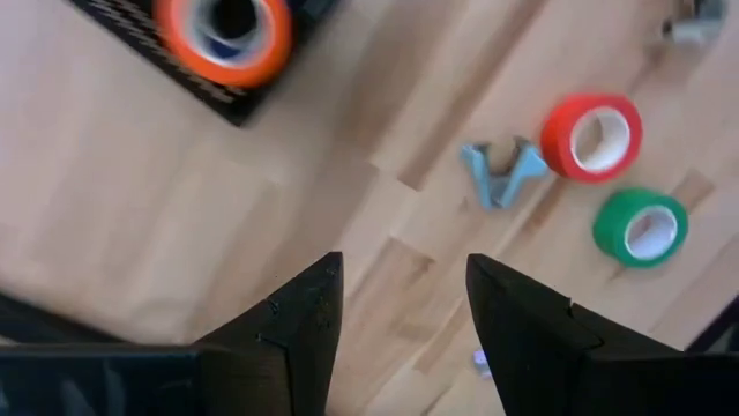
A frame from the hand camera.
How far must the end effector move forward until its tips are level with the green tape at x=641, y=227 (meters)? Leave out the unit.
0.179

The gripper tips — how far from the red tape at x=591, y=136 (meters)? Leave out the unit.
0.247

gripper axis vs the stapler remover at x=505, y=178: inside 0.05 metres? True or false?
false

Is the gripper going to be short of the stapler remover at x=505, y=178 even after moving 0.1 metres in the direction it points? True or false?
true

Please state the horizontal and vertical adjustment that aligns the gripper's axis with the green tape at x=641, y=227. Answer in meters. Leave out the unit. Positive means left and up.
-0.205, -0.057

